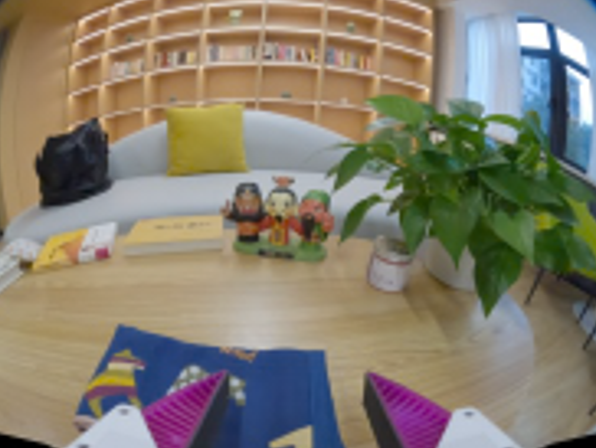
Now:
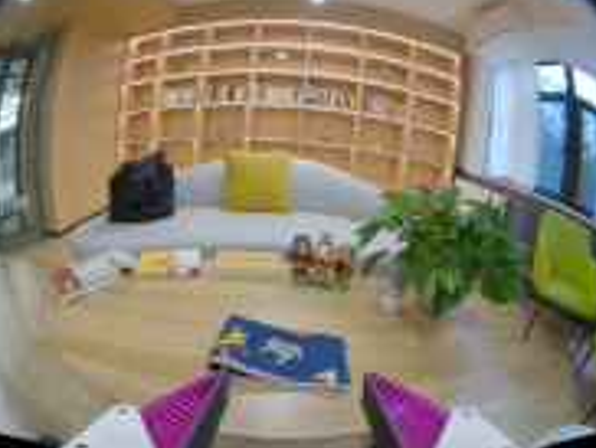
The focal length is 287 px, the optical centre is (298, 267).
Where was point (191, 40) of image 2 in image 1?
[140, 11]
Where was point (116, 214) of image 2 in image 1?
[46, 197]
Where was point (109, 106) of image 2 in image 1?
[57, 89]
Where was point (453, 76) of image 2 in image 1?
[424, 28]
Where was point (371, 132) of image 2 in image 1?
[336, 86]
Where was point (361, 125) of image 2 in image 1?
[325, 79]
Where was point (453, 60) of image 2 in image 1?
[424, 12]
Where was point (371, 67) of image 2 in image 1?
[334, 19]
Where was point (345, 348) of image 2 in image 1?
[328, 369]
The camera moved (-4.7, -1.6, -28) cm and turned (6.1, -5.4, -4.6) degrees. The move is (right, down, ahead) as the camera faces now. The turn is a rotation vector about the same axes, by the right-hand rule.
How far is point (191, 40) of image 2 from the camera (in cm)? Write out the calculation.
Same point in image 1: (140, 11)
Lens distortion: too large to triangulate
Depth ≈ 227.1 cm
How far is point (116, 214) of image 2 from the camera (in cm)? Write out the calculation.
Same point in image 1: (46, 197)
Lens distortion: too large to triangulate
Depth ≈ 124.0 cm
